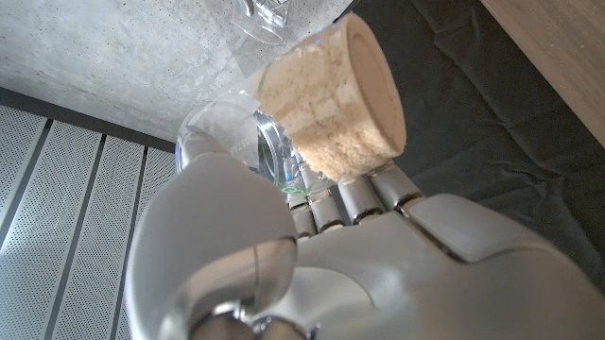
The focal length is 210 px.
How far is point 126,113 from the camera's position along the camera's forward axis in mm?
1212

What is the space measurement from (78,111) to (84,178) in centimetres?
37.1

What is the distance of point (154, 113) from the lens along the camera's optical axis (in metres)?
1.241

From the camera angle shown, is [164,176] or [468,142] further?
[164,176]

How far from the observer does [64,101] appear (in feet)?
3.569

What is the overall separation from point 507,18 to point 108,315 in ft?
5.286

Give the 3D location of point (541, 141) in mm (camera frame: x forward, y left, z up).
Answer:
(372, -431, 56)

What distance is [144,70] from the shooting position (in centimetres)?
100.6

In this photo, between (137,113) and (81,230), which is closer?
(81,230)

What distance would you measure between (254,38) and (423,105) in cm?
76.4

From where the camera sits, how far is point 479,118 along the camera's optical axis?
1.451 feet

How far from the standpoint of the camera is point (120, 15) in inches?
31.83

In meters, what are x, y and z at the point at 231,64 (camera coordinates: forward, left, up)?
(1.034, 0.327, 0.502)

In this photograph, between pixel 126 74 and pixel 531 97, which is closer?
pixel 531 97

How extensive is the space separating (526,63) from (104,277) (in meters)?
1.590

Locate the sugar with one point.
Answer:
(330,112)

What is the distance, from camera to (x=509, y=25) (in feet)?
1.360

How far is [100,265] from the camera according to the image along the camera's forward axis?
0.980 m
